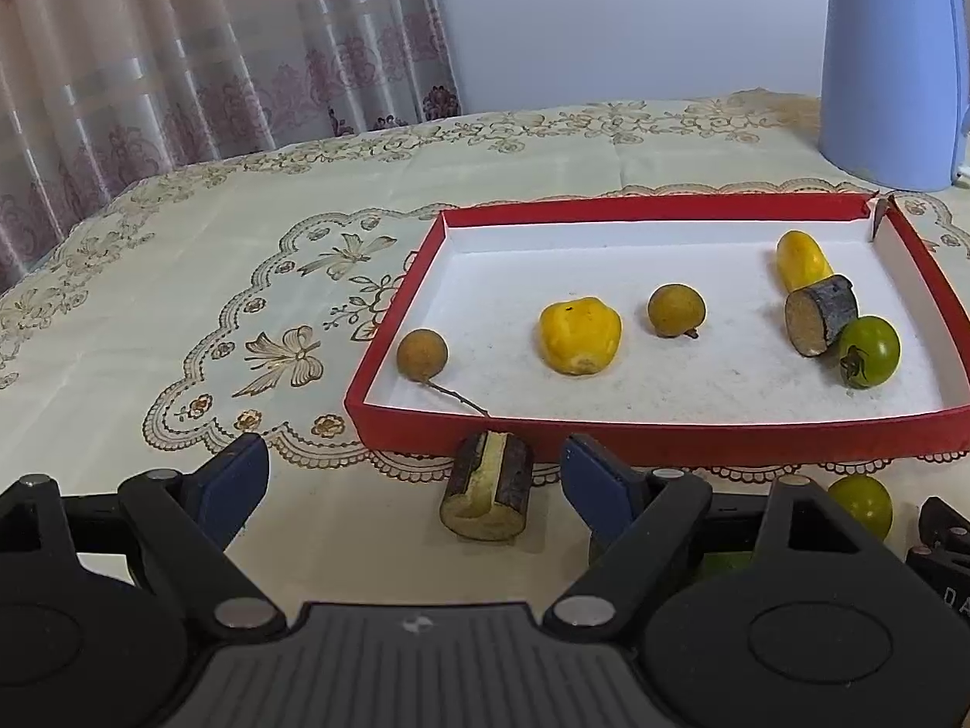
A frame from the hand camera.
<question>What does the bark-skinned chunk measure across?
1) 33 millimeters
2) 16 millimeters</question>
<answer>1)</answer>
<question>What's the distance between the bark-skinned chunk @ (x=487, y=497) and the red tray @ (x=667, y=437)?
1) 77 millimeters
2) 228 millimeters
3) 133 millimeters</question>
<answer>1)</answer>
